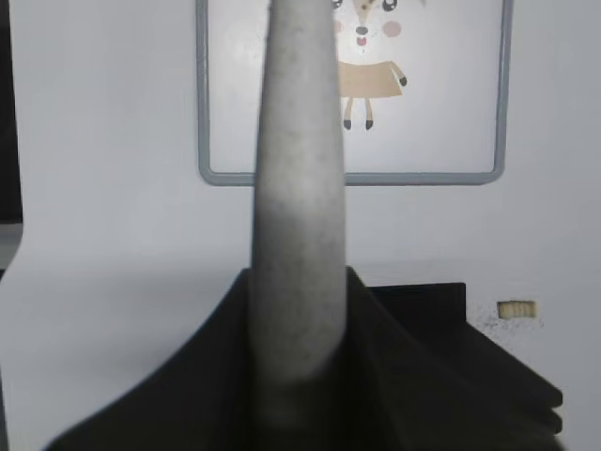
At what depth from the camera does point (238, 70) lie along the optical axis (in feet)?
1.042

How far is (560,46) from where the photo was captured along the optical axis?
13.42 inches

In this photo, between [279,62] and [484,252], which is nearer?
[279,62]

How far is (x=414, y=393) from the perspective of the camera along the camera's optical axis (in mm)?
66

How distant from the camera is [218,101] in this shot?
1.045ft

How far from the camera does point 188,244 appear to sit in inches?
13.07

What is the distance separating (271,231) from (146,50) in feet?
0.886

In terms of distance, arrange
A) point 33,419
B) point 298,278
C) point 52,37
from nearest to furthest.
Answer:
point 298,278, point 52,37, point 33,419

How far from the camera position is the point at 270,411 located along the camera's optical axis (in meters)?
0.089

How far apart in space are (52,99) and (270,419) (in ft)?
0.978

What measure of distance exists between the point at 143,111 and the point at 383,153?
171mm

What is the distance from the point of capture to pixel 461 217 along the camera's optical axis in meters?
0.350

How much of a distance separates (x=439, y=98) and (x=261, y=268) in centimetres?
27.9

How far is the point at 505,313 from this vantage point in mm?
360

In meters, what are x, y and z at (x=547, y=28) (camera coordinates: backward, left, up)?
(-0.339, -0.179, 0.131)

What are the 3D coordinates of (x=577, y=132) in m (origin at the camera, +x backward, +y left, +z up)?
(-0.350, -0.207, 0.057)

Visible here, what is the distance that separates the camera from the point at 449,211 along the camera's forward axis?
34.8 centimetres

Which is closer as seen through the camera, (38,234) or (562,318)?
(38,234)

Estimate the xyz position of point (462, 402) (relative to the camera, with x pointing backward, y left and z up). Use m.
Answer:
(-0.063, -0.022, -0.027)

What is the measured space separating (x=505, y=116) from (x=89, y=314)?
1.089 ft

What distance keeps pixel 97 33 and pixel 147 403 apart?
12.10 inches

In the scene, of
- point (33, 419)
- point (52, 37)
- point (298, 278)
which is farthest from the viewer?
point (33, 419)

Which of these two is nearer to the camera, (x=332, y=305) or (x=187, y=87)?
(x=332, y=305)
